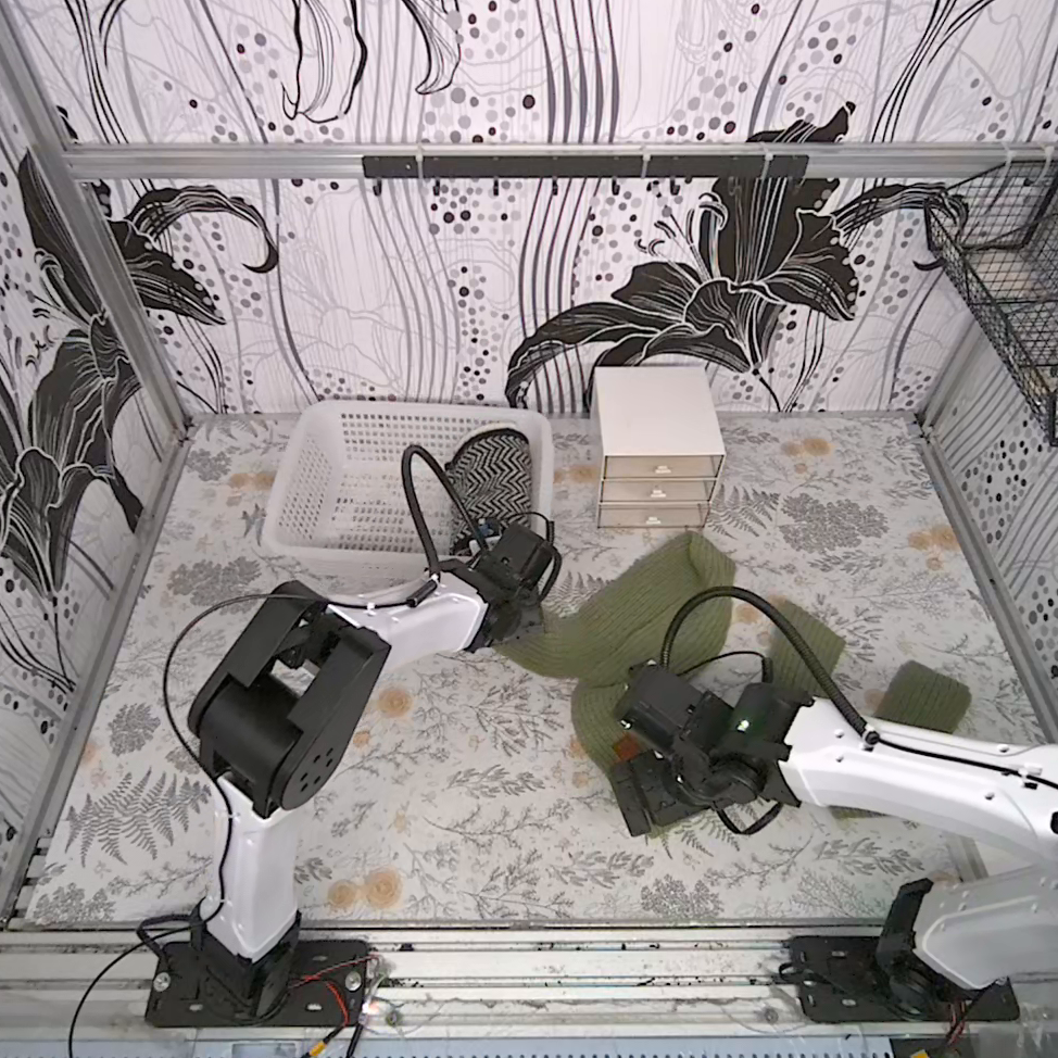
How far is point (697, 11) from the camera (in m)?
0.83
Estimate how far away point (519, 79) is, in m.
0.89
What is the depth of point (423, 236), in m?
1.04
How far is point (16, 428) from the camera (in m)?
0.88
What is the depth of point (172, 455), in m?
1.26
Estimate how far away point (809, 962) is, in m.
0.75
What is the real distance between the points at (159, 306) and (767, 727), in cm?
96.1
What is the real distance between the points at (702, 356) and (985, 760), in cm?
79.2
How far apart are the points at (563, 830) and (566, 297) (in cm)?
69.5
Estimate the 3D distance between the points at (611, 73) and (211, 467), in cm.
76.3
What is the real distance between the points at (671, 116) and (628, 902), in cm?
85.9
